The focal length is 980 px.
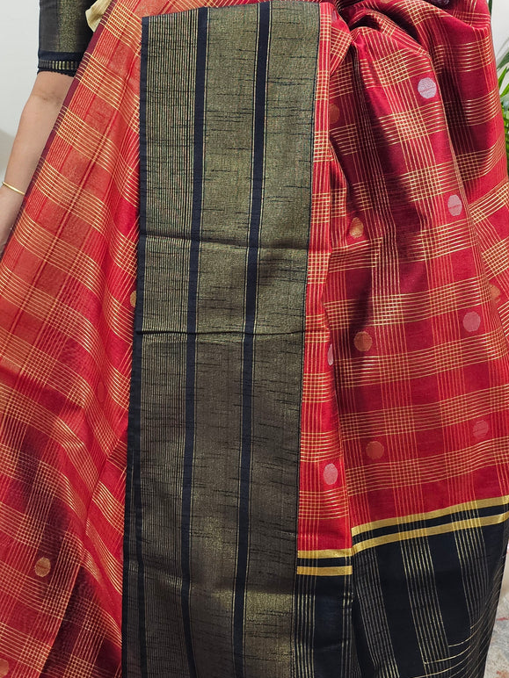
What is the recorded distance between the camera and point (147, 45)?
3.23 ft

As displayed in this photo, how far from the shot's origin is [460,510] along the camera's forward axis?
3.56 feet

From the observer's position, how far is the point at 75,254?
41.2 inches

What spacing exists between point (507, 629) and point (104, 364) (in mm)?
957

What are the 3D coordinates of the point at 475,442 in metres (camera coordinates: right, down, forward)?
(0.24, 0.11, 1.08)

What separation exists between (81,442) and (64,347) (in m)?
0.11

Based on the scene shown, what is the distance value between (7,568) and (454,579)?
1.58ft

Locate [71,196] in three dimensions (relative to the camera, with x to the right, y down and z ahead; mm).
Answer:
(-196, -153, 1031)

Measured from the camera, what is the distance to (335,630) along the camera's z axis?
39.7 inches

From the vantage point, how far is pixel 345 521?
3.27 ft

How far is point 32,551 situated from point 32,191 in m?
0.39

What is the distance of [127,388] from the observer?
3.34 feet

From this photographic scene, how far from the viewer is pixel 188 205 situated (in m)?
0.99

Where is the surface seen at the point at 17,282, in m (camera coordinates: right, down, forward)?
(-0.26, -0.06, 1.05)

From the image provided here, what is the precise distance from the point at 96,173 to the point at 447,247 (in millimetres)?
380

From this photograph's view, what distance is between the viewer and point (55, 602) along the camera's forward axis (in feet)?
3.57

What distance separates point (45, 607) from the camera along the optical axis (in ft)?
3.57

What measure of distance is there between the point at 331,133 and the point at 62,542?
0.54 meters
